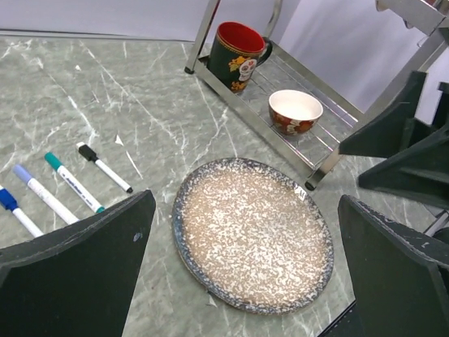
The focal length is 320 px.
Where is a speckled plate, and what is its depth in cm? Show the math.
Position in the image: (252, 233)
Endpoints: (190, 174), (314, 298)
Size in the image = sqrt((314 - 190)**2 + (298 - 174)**2) = 175 px
Real size ~ 26.9 cm
Distance = focal length * real size / size in the image = 320 * 26.9 / 175 = 49.2 cm
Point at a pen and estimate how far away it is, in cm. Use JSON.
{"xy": [51, 158], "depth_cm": 44.6}
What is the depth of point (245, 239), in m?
0.49
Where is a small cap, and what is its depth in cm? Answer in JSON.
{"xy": [19, 169], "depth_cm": 41.8}
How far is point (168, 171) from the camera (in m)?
0.53
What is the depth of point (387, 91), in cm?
49.5
